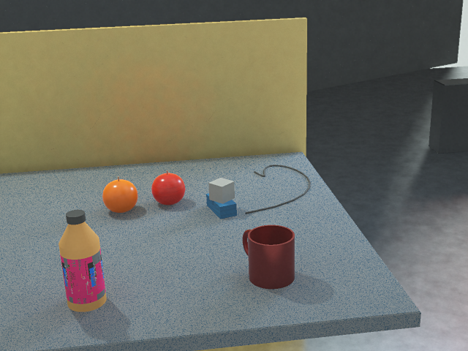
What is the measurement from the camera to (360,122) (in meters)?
4.23

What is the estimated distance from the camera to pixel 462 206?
9.392ft

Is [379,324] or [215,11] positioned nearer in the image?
[379,324]

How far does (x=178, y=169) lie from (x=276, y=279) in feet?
2.16

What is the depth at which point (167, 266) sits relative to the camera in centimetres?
114.8

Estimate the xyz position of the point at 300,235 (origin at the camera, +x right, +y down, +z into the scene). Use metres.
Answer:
(0.135, 0.122, 1.250)

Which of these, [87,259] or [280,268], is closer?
[87,259]

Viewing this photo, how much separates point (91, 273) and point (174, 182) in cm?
42.5

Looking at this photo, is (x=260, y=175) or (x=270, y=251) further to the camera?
(x=260, y=175)

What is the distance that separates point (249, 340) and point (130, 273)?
28.1cm

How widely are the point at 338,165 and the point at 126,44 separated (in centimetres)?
205.9

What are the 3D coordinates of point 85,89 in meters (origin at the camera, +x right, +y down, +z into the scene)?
(-0.387, -0.224, 1.609)

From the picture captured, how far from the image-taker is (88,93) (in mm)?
1614

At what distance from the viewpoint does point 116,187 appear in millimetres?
1353

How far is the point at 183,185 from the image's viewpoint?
140.4cm

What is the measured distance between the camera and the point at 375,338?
1940 millimetres

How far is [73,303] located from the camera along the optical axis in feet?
3.32
